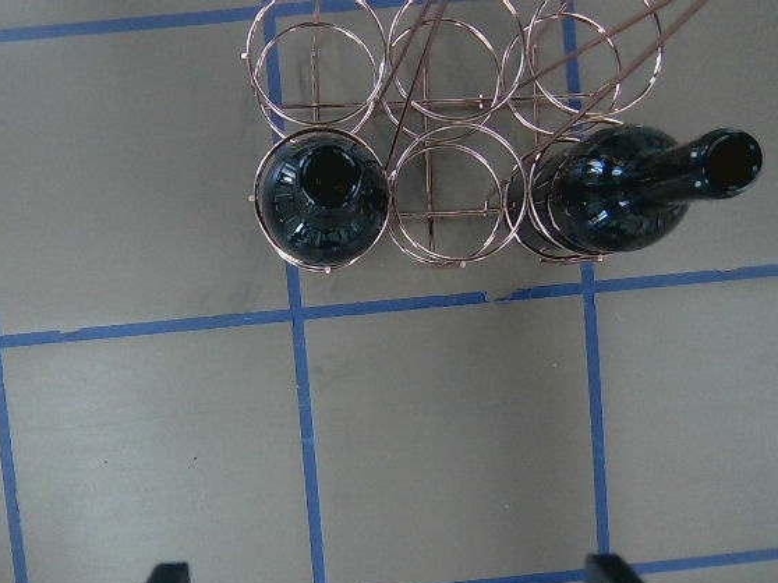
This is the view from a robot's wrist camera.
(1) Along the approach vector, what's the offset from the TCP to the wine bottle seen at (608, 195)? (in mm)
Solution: Roughly 199 mm.
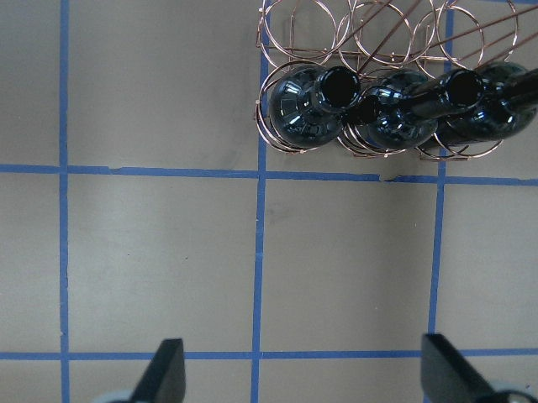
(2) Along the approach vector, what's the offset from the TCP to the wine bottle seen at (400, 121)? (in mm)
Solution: Roughly 170 mm.
